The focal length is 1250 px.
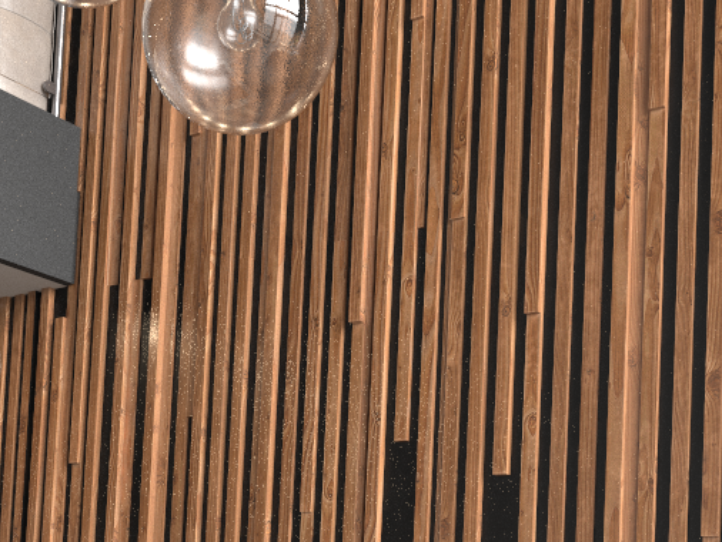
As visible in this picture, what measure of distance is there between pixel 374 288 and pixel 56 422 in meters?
1.42

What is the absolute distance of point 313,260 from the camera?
415 cm

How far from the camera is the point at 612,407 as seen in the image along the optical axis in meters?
3.44

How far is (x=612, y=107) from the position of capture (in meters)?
3.73

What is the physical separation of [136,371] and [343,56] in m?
1.27

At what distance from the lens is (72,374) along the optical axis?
4671 mm

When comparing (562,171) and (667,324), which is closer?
(667,324)

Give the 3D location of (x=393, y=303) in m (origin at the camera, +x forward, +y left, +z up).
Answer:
(3.96, -0.10, -0.10)

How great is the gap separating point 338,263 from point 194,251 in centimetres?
63

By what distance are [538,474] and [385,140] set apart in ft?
3.91

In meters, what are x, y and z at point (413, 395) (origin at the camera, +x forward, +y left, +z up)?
(3.83, -0.16, -0.37)

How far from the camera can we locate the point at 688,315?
11.2 ft

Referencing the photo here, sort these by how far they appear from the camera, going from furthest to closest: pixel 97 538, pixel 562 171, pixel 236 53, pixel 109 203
pixel 109 203 > pixel 97 538 > pixel 562 171 > pixel 236 53

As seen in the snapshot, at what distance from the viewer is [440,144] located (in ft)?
13.1

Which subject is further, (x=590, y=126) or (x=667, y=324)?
(x=590, y=126)

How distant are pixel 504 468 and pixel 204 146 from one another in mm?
1692

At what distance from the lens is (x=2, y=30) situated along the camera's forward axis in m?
4.77

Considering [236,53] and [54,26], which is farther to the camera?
[54,26]

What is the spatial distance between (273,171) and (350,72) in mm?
395

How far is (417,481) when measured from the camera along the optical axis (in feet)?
12.2

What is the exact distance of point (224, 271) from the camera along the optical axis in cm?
434

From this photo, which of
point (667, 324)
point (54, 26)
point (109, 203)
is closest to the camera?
point (667, 324)

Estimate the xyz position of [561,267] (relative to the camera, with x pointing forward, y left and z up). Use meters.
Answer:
(3.66, -0.56, 0.00)
